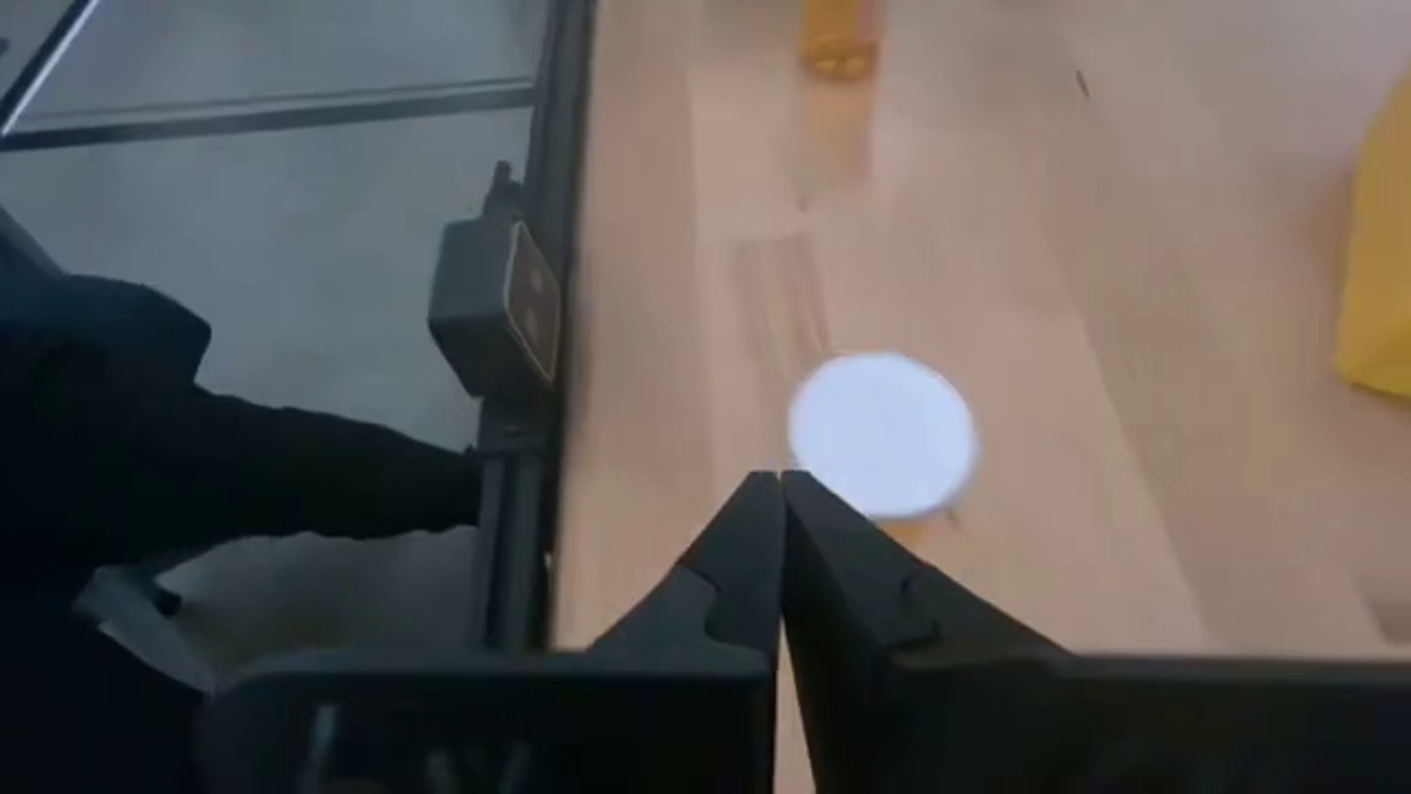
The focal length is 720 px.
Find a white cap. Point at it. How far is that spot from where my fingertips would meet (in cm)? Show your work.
Where the fingertips would meet: at (777, 522), depth ≈ 10.9 cm
White cap: at (885, 440), depth ≈ 18.6 cm
Forward = object depth - fingertip depth = 18.6 - 10.9 = 7.7 cm
Right of the fingertips ≈ 3.6 cm
Down from the fingertips ≈ -0.8 cm
Total distance = √(forward² + right² + down²) = √(7.7² + 3.6² + (-0.8)²) = 8.5 cm
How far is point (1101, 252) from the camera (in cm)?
28.2
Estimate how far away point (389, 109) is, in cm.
167.4
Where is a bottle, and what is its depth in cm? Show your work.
Position in the image: (854, 62)
Edges: (803, 39), (876, 39)
Size in pixels = 876 - 803 = 73 px
True size ≈ 3.5 cm
Depth = focal length · true size / size in pixels = 720 · 3.5 / 73 = 34.5 cm
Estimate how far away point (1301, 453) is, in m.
0.244
